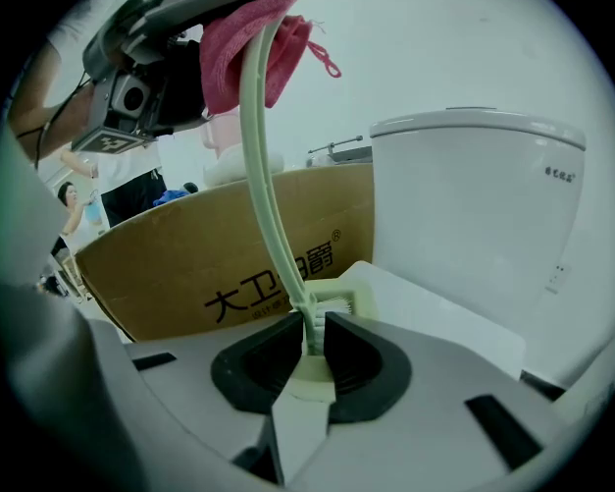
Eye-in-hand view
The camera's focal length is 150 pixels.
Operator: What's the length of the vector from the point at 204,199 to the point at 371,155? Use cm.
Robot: 51.3 centimeters.
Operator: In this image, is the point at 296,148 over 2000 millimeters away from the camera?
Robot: Nope.
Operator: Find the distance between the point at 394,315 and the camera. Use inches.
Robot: 8.1 inches.
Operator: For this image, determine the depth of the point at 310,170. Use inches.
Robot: 12.5 inches.
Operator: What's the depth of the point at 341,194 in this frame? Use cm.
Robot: 39.3 centimeters.
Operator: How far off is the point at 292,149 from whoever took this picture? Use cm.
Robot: 86.3 centimeters.
